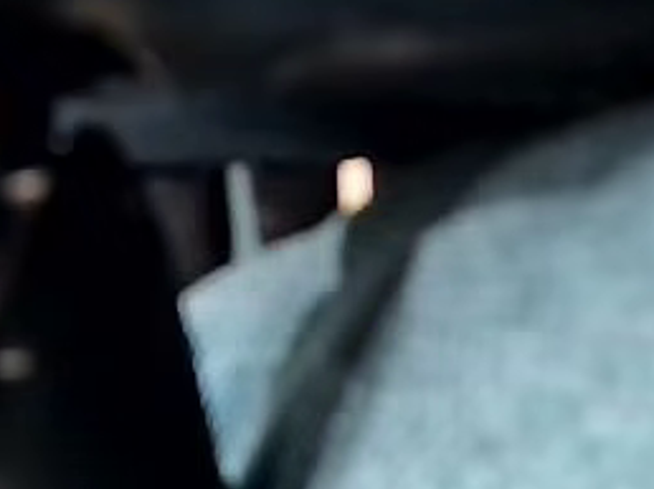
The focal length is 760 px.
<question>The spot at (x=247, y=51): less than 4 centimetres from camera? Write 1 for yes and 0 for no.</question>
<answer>0</answer>
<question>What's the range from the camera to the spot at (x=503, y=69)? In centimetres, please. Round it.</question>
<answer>Close to 6 centimetres.</answer>
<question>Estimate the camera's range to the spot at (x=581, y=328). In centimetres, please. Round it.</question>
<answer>Maybe 6 centimetres.</answer>
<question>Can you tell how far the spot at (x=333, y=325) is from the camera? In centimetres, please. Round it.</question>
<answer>About 9 centimetres.</answer>
